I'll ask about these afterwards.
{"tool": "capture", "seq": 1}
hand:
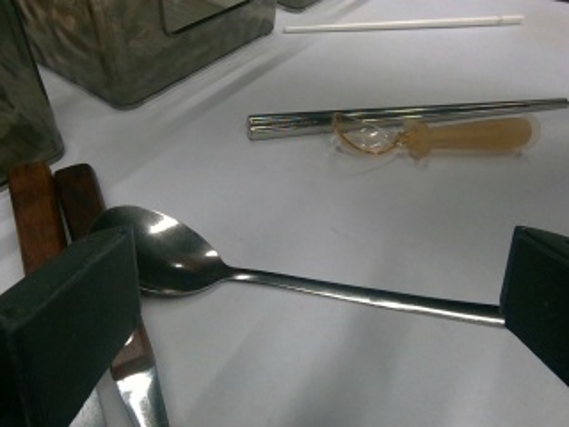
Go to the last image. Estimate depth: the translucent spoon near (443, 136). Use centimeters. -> 22.3 cm
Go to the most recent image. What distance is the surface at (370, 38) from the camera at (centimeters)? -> 31.2 cm
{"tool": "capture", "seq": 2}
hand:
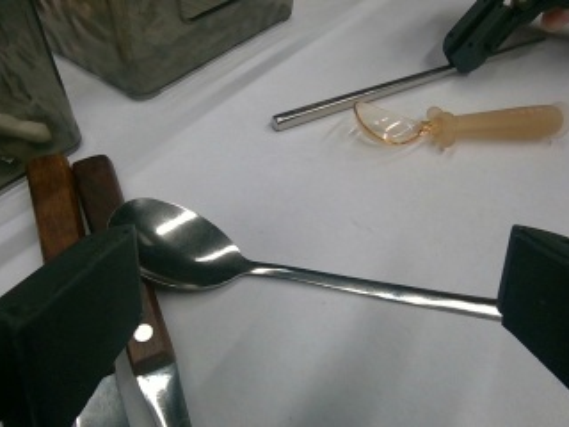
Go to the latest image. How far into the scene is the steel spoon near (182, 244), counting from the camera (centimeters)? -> 14.0 cm
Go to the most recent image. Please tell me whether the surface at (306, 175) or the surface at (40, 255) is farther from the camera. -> the surface at (306, 175)
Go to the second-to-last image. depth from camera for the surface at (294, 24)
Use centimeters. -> 31.2 cm
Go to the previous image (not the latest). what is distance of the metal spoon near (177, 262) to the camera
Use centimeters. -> 14.5 cm
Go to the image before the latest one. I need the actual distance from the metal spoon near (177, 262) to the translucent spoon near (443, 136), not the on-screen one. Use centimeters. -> 16.7 cm
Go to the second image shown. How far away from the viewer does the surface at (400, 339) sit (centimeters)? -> 14.2 cm
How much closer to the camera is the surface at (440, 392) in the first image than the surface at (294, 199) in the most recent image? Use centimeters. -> 4.2 cm
